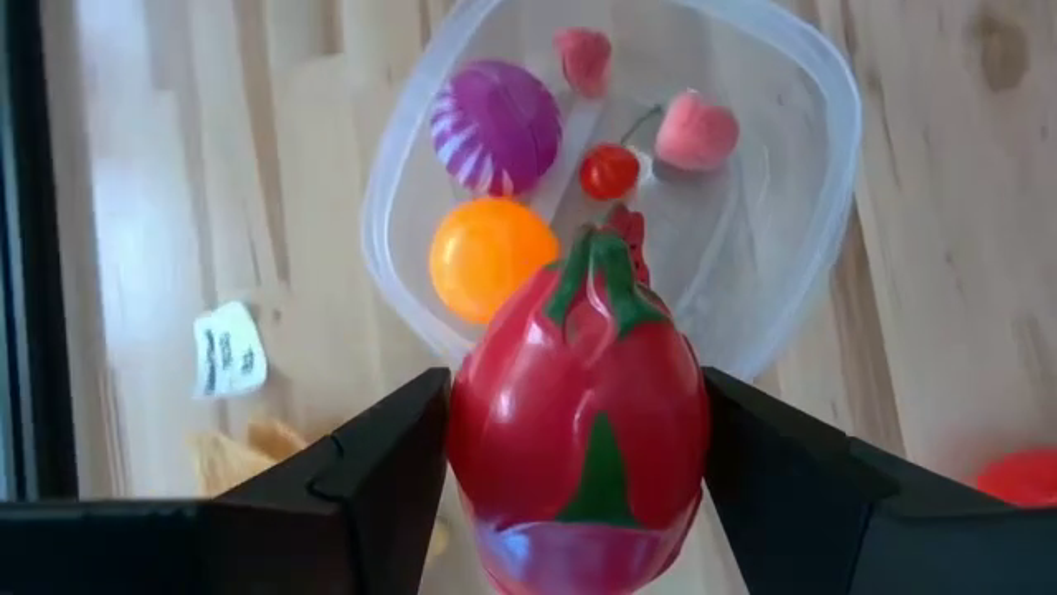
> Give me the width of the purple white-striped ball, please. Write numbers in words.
five centimetres
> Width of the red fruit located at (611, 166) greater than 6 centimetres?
no
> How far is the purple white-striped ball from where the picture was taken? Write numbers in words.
twenty centimetres
